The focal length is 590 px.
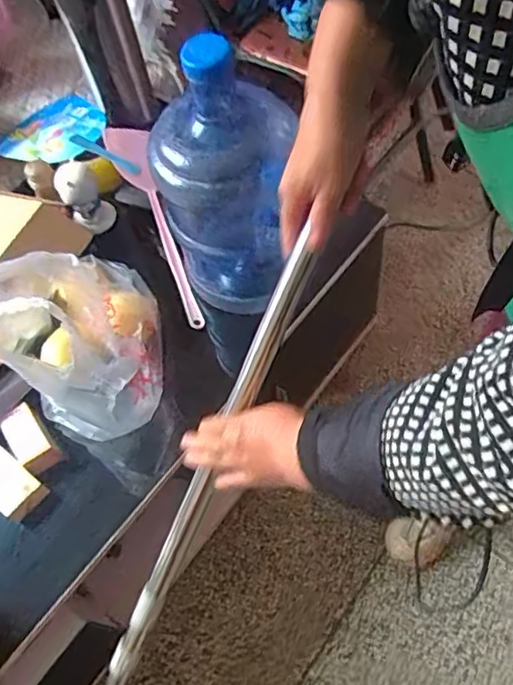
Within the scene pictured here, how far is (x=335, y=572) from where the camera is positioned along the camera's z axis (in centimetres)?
106.6

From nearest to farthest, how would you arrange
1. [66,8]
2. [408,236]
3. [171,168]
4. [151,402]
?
[171,168]
[151,402]
[66,8]
[408,236]

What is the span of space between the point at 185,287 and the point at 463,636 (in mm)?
780

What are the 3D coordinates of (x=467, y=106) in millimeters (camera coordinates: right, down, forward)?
(75, -83, 207)

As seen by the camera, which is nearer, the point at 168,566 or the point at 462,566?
the point at 168,566

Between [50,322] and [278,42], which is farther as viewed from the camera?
[278,42]

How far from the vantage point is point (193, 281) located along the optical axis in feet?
3.094

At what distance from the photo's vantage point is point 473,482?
0.899 feet

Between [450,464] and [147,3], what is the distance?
1.254 meters

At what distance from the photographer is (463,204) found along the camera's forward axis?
4.797 ft

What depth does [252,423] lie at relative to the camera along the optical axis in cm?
52.9

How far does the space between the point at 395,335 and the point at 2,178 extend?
875 mm

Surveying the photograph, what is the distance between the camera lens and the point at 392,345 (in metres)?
1.371

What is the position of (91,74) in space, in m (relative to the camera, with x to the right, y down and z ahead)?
(-0.275, -0.450, 1.063)

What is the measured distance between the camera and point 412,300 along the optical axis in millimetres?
1413

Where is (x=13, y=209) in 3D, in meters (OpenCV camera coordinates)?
(-0.442, -0.240, 1.147)

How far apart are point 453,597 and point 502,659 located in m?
0.129

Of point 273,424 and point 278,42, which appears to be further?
point 278,42

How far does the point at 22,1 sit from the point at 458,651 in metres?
1.516

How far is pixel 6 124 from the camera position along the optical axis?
3.916 ft

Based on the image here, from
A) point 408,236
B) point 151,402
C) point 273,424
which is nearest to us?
point 273,424

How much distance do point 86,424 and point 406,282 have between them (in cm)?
90.3

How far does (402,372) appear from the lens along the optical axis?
1.353 metres
